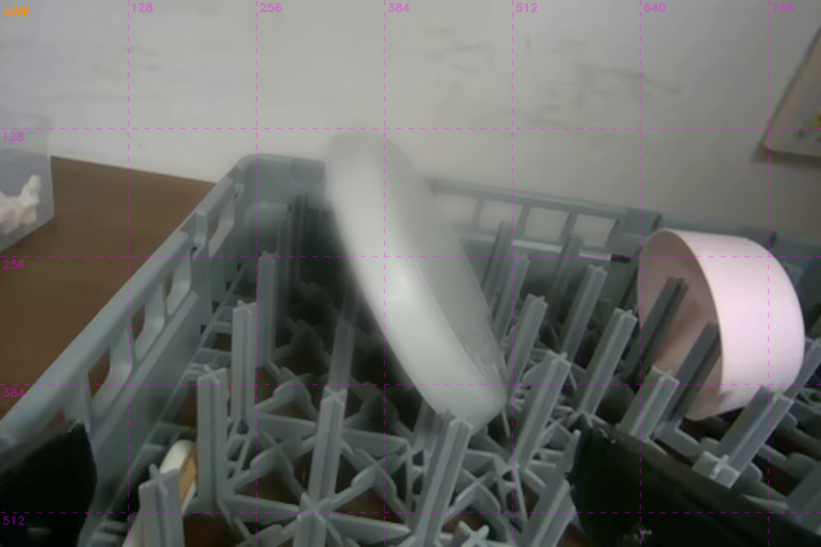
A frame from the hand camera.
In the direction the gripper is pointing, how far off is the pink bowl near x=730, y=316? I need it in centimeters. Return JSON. {"estimate_cm": 16.8}
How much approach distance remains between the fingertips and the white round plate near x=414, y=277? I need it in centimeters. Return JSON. {"estimate_cm": 12.9}
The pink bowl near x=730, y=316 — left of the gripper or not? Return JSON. {"estimate": false}
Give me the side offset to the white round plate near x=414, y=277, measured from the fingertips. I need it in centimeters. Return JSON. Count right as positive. {"right_cm": 3.3}
